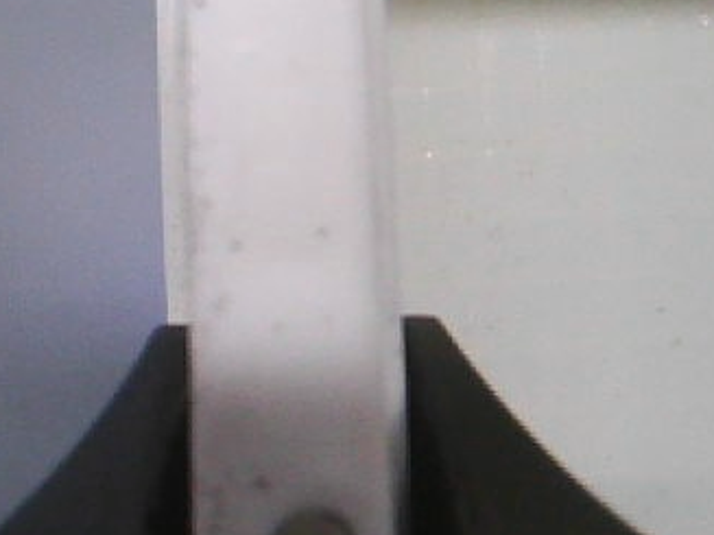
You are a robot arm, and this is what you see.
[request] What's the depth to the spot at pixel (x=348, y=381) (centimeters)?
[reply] 8.9 cm.
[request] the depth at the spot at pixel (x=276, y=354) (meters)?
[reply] 0.088 m.
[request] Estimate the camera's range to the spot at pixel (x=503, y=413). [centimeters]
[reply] 9.9 cm.
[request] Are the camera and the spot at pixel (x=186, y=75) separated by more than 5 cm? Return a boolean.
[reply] True
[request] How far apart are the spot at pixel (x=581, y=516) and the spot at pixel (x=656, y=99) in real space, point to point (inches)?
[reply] 9.0 in.
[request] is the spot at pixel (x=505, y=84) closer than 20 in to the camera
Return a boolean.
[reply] True
